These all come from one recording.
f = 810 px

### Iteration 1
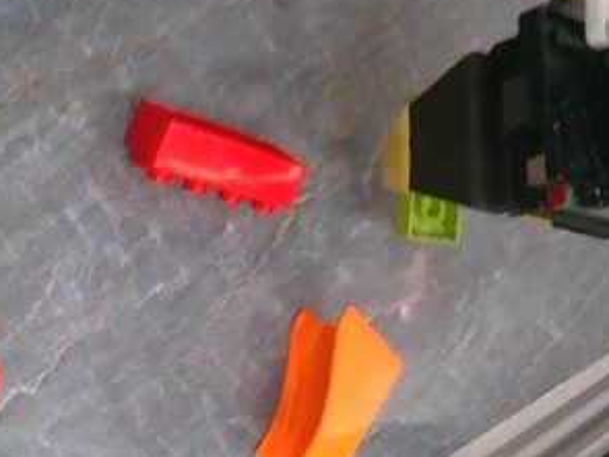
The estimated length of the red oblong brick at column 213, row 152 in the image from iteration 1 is 0.071 m.

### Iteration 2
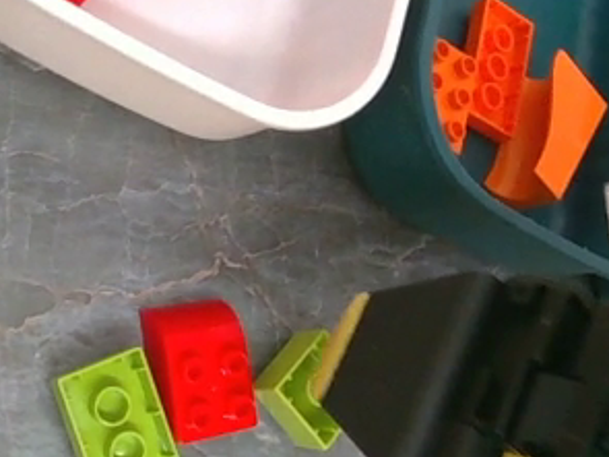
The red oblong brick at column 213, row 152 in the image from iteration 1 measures 0.026 m across.
